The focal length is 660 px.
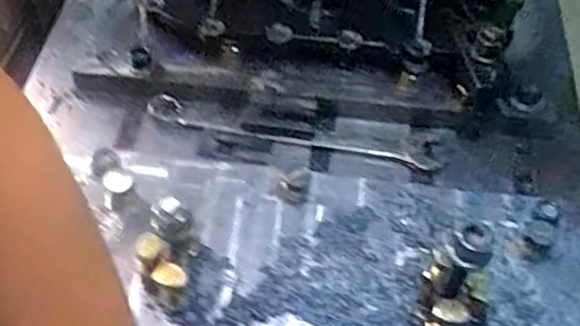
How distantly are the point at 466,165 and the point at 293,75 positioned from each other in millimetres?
200

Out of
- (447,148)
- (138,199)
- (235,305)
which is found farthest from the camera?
(447,148)

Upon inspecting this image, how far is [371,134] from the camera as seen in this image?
0.693 metres

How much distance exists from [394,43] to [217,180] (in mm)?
236

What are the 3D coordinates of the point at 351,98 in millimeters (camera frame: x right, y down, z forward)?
(64, -67, 705)

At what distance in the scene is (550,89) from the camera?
69.2 centimetres

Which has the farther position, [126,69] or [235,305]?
[126,69]

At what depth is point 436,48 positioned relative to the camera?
0.688m

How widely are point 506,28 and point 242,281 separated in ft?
1.224

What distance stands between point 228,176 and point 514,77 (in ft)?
0.998

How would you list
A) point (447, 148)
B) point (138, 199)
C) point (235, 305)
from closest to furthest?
point (235, 305) → point (138, 199) → point (447, 148)

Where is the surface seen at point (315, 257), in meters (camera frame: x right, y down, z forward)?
(0.022, 0.082, 0.569)

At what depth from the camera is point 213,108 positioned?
695 mm

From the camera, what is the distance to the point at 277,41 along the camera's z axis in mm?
712

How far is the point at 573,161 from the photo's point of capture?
642mm

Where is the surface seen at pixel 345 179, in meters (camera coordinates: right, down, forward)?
(0.051, 0.016, 0.624)

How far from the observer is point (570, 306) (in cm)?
54.7

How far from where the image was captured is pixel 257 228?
0.588m

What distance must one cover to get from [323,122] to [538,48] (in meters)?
0.230

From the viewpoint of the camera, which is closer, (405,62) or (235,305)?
(235,305)

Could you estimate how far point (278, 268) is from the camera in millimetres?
562

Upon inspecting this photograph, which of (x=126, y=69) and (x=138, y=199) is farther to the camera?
(x=126, y=69)

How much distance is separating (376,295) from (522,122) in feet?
0.842
